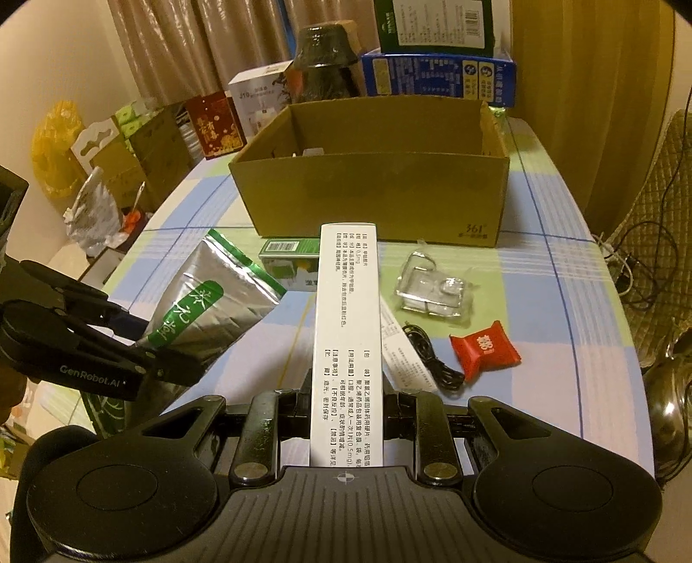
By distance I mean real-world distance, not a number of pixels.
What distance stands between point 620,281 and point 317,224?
747mm

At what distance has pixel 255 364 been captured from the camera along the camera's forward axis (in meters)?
0.329

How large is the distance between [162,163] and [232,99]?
2.634ft

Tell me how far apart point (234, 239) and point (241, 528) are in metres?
0.481

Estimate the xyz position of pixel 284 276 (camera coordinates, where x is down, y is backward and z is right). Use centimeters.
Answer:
(-2.8, -37.3, -7.1)

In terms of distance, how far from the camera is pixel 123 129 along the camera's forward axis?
45.17 inches

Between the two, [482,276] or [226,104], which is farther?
[226,104]

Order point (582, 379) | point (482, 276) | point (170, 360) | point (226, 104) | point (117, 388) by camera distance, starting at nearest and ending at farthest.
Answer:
point (117, 388)
point (170, 360)
point (582, 379)
point (482, 276)
point (226, 104)

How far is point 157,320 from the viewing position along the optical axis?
0.193 metres

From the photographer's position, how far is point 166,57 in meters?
1.246

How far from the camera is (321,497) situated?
51 mm

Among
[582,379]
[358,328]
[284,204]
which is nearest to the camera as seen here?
[358,328]

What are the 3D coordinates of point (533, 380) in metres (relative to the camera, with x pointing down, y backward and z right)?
(0.076, -0.265, 0.179)

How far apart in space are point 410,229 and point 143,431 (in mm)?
371

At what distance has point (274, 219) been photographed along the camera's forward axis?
430mm

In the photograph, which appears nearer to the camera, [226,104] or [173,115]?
[226,104]

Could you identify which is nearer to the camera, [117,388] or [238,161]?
[117,388]

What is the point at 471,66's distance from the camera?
41.5 centimetres

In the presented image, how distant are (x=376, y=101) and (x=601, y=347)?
47.0 centimetres

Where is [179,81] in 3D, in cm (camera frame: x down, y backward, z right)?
(-126.8, -137.7, -95.9)

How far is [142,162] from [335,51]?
0.986 metres

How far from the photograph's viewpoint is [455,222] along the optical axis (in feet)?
1.200

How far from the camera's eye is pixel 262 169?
0.363 metres
